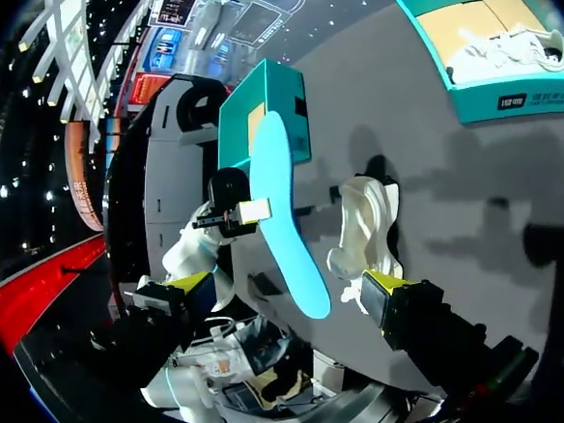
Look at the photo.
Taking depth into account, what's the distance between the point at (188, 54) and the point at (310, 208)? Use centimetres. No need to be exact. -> 721 cm
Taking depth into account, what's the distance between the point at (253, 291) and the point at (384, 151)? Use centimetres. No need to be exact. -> 80 cm
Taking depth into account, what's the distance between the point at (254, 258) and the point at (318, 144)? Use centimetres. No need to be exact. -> 56 cm
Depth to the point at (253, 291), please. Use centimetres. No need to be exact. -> 90 cm
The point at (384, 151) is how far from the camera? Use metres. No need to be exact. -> 0.37 m
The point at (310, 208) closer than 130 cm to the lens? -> yes
